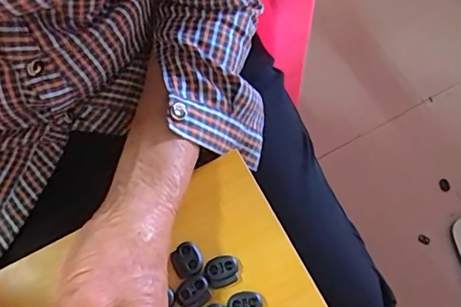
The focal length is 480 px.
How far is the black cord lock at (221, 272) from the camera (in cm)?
31.5
